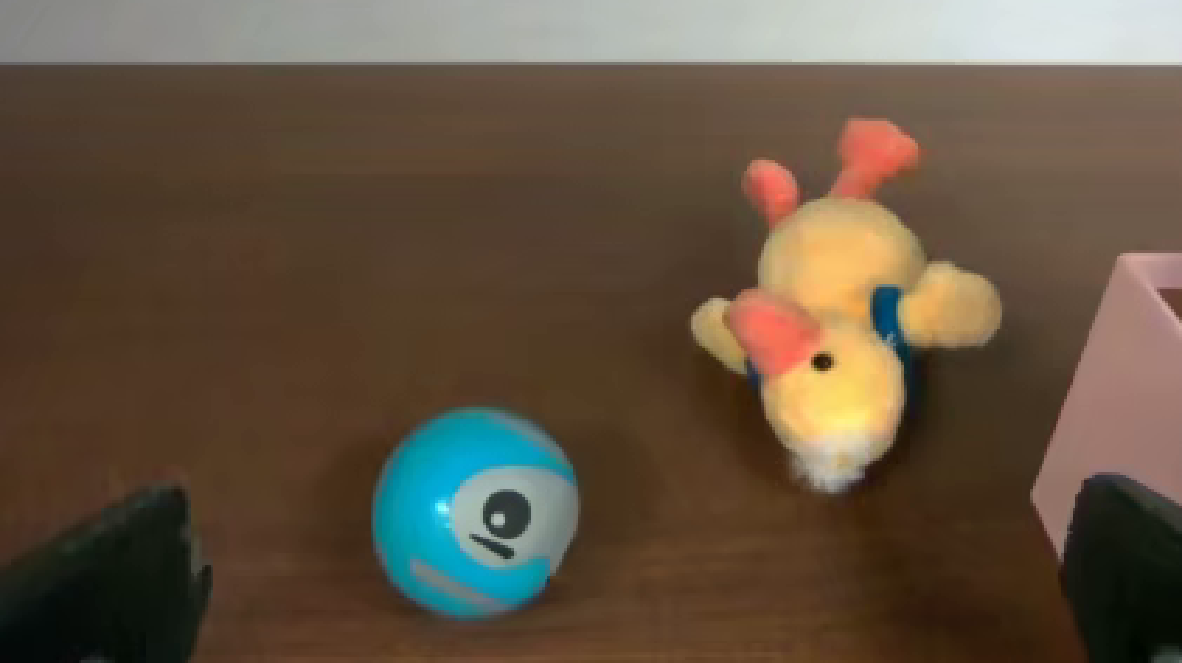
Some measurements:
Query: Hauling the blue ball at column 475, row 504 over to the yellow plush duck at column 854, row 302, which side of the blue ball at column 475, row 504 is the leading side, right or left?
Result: right
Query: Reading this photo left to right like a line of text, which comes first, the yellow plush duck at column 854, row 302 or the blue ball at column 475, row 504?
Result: the blue ball
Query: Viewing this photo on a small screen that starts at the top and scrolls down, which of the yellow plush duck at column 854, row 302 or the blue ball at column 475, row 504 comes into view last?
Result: the blue ball
